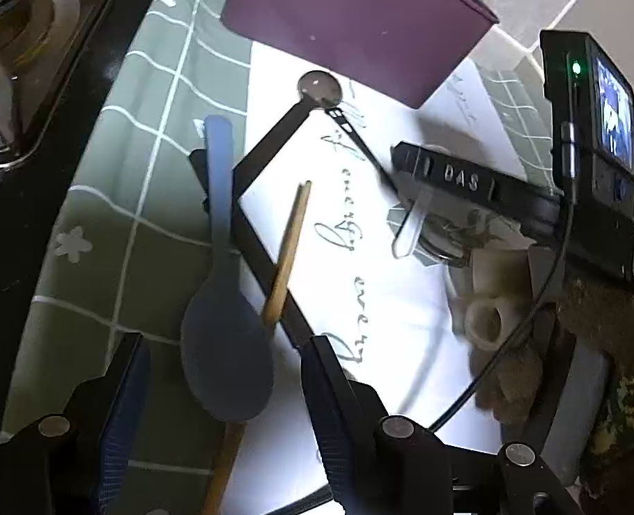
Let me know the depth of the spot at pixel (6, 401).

4.1 inches

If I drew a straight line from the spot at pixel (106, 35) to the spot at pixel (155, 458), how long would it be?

8.8 inches

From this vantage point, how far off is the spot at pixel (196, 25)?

9.4 inches

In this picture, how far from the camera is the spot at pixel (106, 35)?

7.9 inches

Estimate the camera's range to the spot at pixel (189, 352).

5.7 inches

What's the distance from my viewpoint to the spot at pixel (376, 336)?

8.2 inches

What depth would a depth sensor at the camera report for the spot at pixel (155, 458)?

5.1 inches

